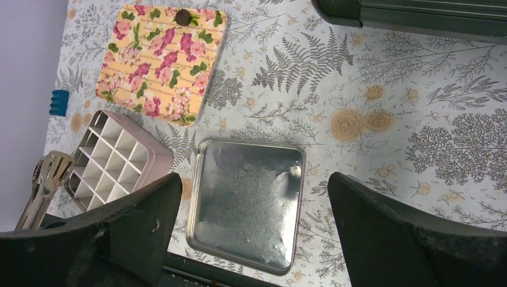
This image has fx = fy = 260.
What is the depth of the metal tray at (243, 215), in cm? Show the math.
Actual size ~ 18.6 cm
Opposite edges: (238, 262), (253, 142)
Apparent size = sqrt((253 - 238)**2 + (262 - 142)**2) = 121 px
Depth = focal length * actual size / apparent size = 260 * 18.6 / 121 = 40.0 cm
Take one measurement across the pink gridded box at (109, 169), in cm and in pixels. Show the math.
Actual size ~ 19.6 cm
Opposite edges: (79, 207), (142, 129)
Apparent size = sqrt((142 - 79)**2 + (207 - 129)**2) = 100 px
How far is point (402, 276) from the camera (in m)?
0.074
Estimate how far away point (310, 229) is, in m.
0.359
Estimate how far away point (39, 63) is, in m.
0.682
